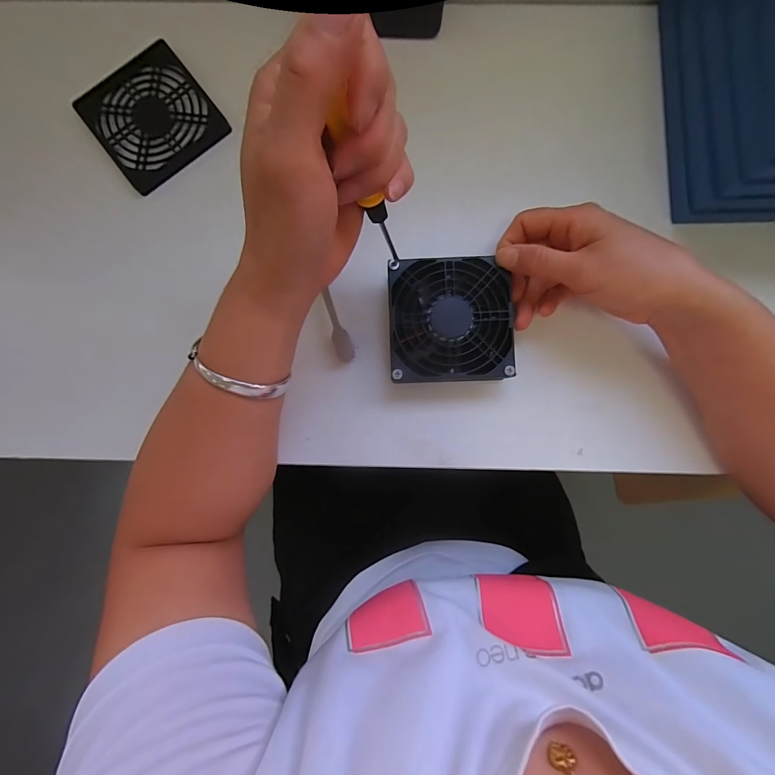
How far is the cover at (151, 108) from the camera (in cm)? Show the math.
Edge pixels: (117, 69), (189, 164)
Real span ≈ 10.1 cm
Span in pixels = √((189 − 117)² + (164 − 69)²) = 119 px
Focal length ≈ 350 px
Depth = focal length × real span / span in pixels = 350 × 10.1 / 119 = 29.7 cm
